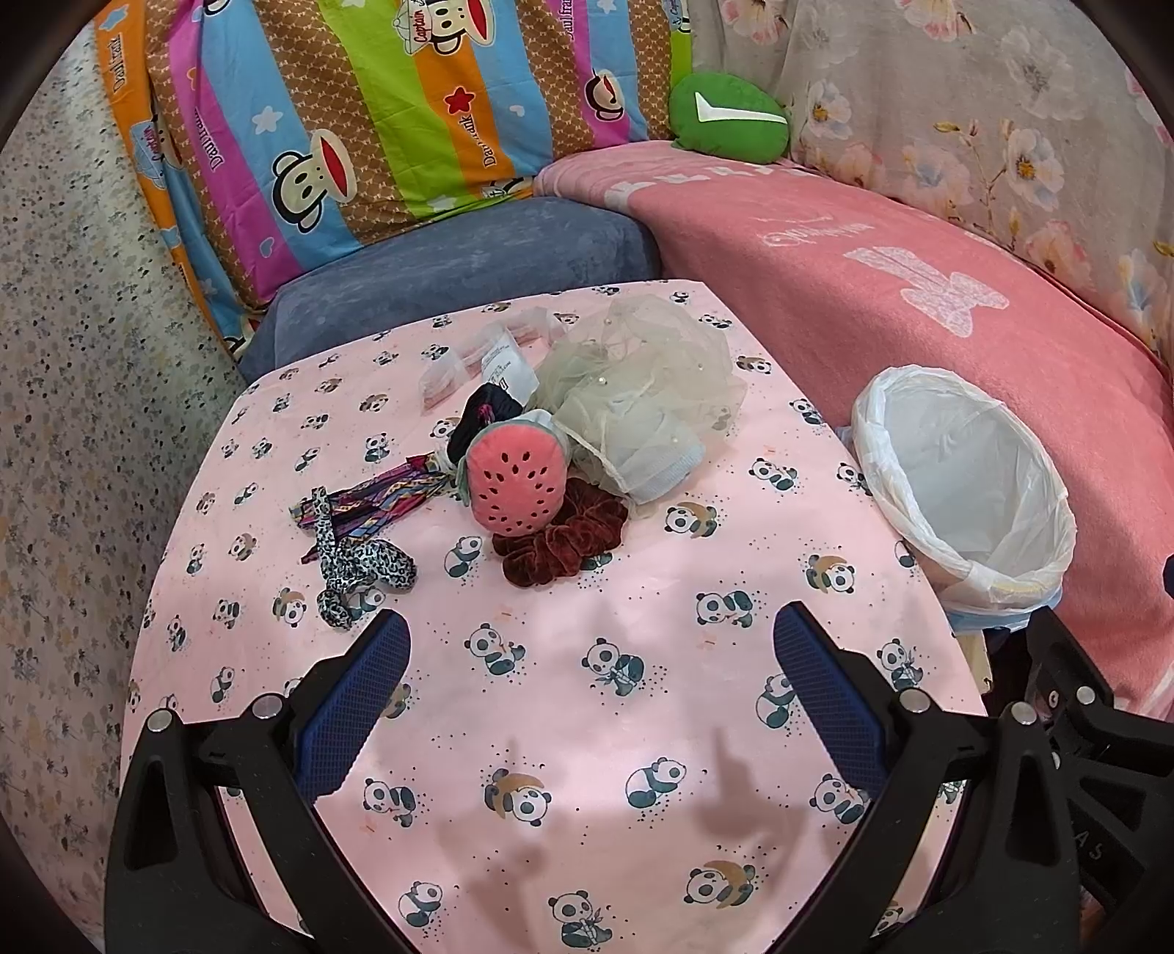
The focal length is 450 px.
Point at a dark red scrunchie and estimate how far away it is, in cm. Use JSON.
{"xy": [588, 521], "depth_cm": 27.5}
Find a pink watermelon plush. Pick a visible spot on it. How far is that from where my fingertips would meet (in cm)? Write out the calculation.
Where the fingertips would meet: at (587, 594), depth ≈ 13.1 cm
Pink watermelon plush: at (515, 465), depth ≈ 24.0 cm
Ahead = object depth - fingertip depth = 24.0 - 13.1 = 10.9 cm
Right of the fingertips ≈ -3.9 cm
Down from the fingertips ≈ -4.1 cm
Distance = sqrt(ahead^2 + right^2 + down^2) = sqrt(10.9^2 + (-3.9)^2 + (-4.1)^2) = 12.3 cm
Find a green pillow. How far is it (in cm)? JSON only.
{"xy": [719, 114], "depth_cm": 92.0}
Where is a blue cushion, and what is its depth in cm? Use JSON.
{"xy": [523, 246], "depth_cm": 73.2}
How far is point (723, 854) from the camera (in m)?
0.160
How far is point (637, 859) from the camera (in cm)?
16.4
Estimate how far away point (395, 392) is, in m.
0.434
